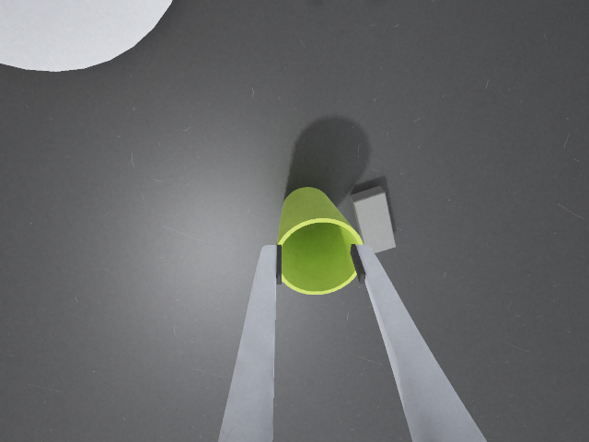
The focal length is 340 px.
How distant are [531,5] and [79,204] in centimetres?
39.5

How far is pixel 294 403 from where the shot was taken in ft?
1.464

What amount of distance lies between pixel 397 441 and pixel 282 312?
0.308m

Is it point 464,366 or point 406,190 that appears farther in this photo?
point 464,366

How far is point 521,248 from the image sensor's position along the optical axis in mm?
361

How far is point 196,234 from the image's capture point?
32.1 centimetres

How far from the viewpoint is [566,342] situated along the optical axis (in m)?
0.435

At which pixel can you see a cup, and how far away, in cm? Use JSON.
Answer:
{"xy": [315, 244], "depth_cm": 30.7}

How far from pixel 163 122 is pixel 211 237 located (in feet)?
0.360

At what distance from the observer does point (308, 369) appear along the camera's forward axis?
419 mm

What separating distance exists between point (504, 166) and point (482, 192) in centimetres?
3.0

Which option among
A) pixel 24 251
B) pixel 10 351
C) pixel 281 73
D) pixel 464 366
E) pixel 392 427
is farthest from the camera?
pixel 392 427

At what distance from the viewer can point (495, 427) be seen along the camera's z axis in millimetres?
511

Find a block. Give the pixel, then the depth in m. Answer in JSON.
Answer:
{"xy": [374, 218], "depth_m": 0.311}

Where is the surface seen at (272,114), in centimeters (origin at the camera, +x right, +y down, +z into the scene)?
(-1.7, -8.6, 27.7)

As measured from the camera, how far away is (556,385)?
1.560ft

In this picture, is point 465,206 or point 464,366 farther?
point 464,366

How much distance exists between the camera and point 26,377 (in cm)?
38.5

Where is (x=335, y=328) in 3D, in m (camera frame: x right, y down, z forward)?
(0.047, 0.122, 0.391)
